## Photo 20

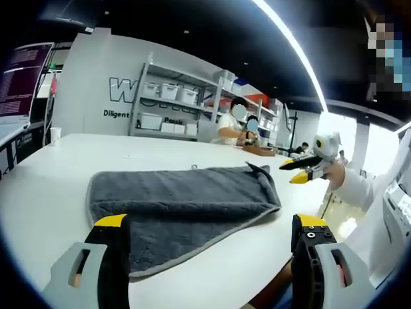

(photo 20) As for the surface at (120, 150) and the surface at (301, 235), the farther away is the surface at (120, 150).
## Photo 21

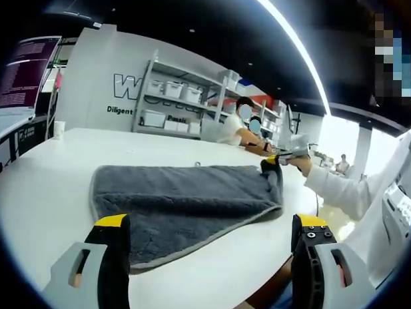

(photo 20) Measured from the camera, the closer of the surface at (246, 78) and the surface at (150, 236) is the surface at (150, 236).
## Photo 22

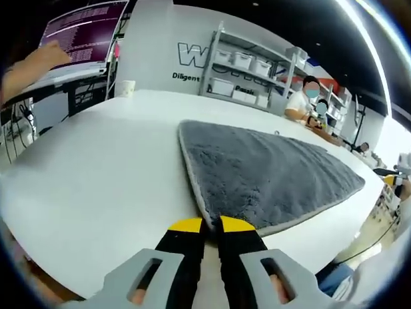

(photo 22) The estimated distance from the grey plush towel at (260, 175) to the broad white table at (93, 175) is 23.8 cm.
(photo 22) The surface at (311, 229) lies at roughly 12.4 cm from the camera.
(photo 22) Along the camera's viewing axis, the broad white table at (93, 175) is 13.5 cm out.
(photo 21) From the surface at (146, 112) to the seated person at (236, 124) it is 157.6 cm.
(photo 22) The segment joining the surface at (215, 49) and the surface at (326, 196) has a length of 228.2 cm.
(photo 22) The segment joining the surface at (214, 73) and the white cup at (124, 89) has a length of 239.6 cm.
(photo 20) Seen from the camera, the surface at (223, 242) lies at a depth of 19.4 cm.
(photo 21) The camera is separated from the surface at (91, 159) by 33.8 cm.
